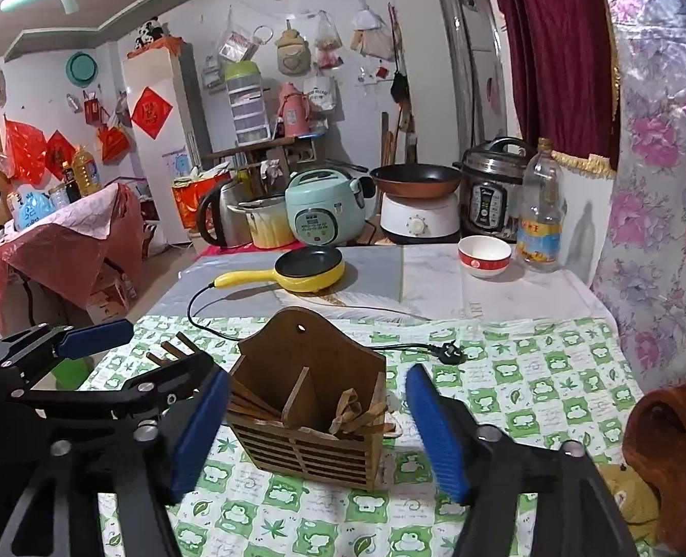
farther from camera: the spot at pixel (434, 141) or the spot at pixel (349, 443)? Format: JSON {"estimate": "spot at pixel (434, 141)"}
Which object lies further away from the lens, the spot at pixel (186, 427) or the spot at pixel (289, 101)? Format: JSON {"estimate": "spot at pixel (289, 101)"}
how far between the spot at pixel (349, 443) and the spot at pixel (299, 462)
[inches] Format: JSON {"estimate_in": 3.2}
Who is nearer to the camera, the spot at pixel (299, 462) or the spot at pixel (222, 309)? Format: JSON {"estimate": "spot at pixel (299, 462)"}
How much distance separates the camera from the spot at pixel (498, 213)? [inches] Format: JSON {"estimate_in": 28.3}
